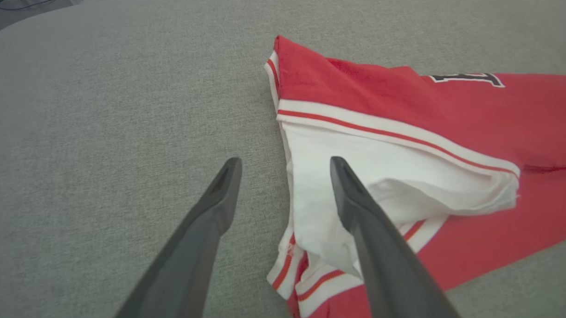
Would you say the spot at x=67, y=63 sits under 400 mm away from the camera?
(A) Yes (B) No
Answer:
(A) Yes
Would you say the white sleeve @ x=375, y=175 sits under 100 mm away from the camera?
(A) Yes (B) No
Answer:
(B) No
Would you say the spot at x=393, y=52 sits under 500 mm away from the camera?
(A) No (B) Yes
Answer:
(B) Yes
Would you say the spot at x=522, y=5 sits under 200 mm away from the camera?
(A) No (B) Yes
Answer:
(A) No
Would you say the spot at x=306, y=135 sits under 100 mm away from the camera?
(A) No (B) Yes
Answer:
(A) No
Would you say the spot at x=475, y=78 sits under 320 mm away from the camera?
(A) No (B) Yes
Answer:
(B) Yes
